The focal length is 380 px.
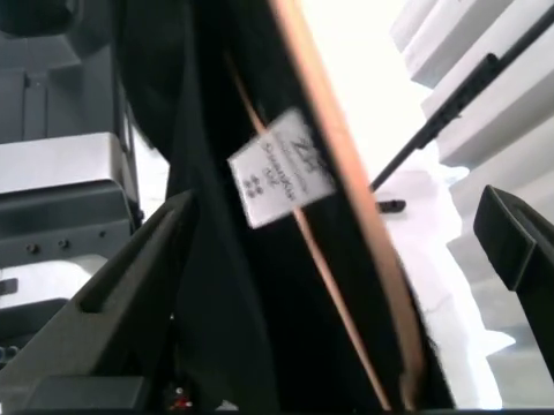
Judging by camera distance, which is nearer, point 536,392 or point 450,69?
point 536,392

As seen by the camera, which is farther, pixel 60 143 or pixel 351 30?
pixel 351 30

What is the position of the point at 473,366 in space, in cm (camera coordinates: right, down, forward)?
(61.5, 49.7, 110.8)

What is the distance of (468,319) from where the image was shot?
3.809ft

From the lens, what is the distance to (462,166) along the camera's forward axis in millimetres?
1346

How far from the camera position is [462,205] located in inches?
51.11

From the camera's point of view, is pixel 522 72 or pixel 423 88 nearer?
pixel 522 72

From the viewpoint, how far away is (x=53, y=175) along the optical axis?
355 millimetres

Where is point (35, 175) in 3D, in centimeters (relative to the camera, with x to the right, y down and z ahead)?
(-21.7, -2.9, 35.5)

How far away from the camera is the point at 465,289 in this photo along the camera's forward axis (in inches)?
47.18

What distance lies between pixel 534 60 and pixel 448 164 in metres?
0.451

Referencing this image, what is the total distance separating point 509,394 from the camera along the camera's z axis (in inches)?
42.10

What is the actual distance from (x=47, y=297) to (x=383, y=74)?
144.2 cm

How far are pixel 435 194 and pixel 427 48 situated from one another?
23.14 inches

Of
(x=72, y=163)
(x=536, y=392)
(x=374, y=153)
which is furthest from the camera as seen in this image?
(x=374, y=153)

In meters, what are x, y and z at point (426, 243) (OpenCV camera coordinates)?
(0.514, 0.125, 1.240)

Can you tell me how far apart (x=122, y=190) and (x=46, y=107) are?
11.7 cm

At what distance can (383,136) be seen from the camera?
136.9cm

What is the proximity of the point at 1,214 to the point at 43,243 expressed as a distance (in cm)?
4.2

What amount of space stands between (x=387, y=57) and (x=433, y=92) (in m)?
0.243

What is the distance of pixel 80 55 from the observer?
404 mm

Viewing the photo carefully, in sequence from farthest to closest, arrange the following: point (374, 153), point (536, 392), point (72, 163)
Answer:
point (374, 153), point (536, 392), point (72, 163)

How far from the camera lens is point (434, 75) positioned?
142.6cm
